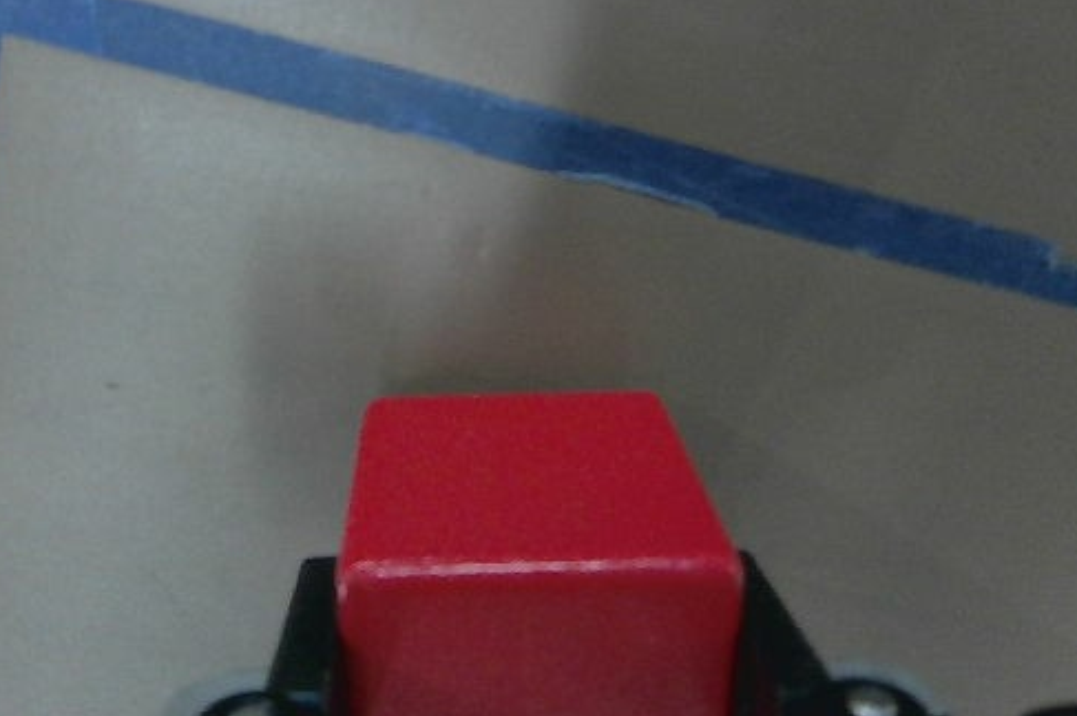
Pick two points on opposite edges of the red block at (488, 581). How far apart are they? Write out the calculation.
True span ≈ 4.9 cm
Edges: (339, 581), (739, 581)
Apparent span = 739 − 339 = 400 px
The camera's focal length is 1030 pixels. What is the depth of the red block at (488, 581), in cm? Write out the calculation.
Distance from the camera = focal length × true span ÷ apparent span = 1030 × 4.9 ÷ 400 = 12.6 cm
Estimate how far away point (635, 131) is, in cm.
16.5
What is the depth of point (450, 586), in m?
0.12
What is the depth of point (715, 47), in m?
0.16
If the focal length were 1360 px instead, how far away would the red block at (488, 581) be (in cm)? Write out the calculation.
Distance from the camera = focal length × true span ÷ apparent span = 1360 × 4.9 ÷ 400 = 16.7 cm
